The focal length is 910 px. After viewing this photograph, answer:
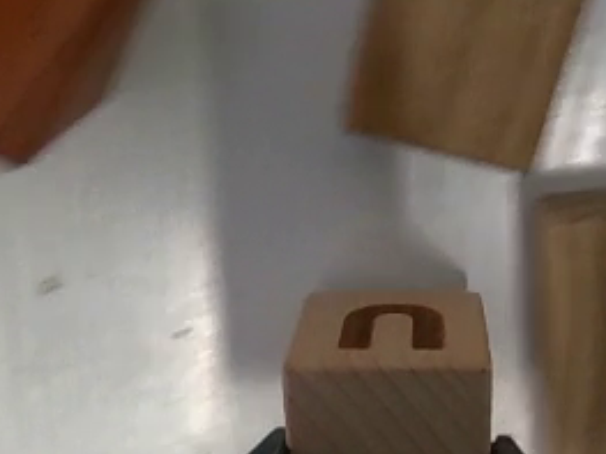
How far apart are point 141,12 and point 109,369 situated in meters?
0.061

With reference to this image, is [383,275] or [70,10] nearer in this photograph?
[70,10]

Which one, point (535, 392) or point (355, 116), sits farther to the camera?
point (535, 392)

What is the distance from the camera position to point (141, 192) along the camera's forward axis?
0.153m

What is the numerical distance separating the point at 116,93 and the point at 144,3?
0.015 metres

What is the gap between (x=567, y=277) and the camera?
139 mm

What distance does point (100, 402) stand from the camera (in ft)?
0.543

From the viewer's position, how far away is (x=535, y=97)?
0.130 metres

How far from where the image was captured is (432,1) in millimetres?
127

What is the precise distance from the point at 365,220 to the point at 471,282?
2.1 cm

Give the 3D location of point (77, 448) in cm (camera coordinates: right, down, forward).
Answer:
(-4.1, 4.1, 16.9)

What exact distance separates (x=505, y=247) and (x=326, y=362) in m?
0.043

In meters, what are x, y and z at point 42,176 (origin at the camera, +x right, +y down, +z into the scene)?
(-0.041, -0.008, 0.153)

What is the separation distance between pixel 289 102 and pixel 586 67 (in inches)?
1.86

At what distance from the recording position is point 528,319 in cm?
15.6

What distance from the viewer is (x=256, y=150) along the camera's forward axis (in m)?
0.149

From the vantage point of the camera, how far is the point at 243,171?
0.494 ft

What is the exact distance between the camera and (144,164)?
151 millimetres

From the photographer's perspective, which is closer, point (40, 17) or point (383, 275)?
point (40, 17)

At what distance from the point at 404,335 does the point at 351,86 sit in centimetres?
4.0

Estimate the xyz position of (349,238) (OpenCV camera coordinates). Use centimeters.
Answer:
(0.8, 0.2, 15.3)
